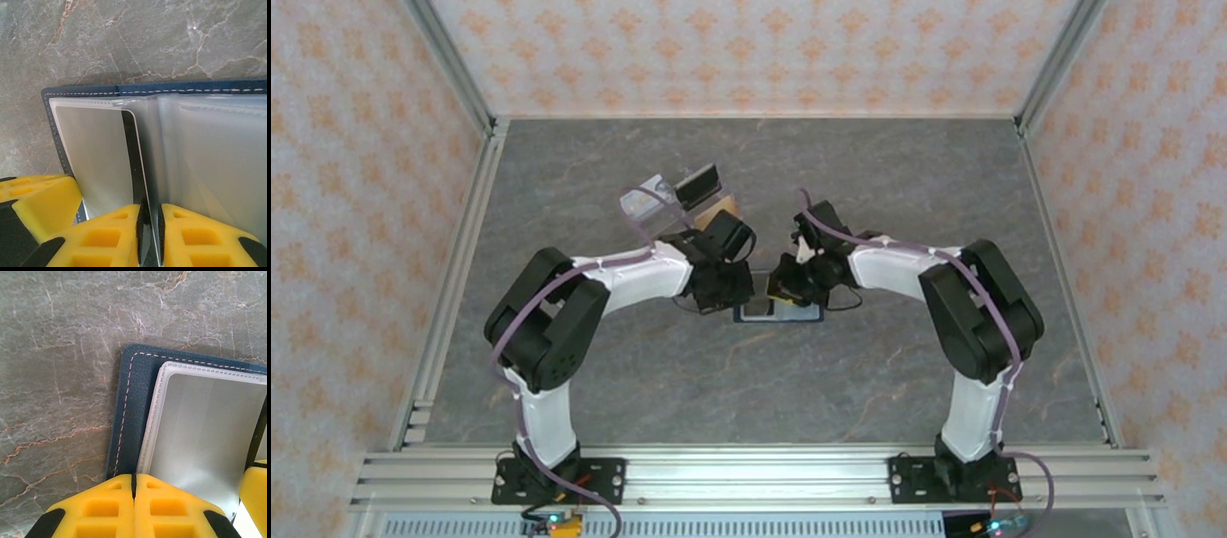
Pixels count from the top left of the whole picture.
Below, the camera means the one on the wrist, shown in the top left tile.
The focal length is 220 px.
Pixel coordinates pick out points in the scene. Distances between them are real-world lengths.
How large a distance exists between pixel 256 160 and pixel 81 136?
8.2cm

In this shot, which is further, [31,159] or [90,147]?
[31,159]

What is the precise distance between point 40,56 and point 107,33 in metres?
0.054

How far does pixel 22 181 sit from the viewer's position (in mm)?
131

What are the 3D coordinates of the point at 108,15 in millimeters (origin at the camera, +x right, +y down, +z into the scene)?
(-10, -46, 86)

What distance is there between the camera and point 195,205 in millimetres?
84

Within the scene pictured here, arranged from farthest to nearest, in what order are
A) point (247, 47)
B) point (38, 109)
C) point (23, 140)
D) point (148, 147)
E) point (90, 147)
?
1. point (23, 140)
2. point (38, 109)
3. point (90, 147)
4. point (148, 147)
5. point (247, 47)

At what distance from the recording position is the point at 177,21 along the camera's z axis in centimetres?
6.9

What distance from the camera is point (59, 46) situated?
110 millimetres

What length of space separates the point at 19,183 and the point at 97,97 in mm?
71

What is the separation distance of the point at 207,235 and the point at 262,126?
38 mm

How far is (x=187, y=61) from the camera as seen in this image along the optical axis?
7.1 centimetres

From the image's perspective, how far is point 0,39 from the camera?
145 millimetres

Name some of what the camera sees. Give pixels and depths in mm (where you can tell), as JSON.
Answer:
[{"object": "clear sleeve", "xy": [147, 156]}, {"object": "open card holder", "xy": [192, 89], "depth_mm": 72}]

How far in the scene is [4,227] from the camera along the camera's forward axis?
0.306 feet

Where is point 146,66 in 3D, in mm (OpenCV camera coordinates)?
(5, -25, 82)

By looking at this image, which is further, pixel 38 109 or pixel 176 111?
pixel 38 109

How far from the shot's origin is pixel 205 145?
0.238 ft
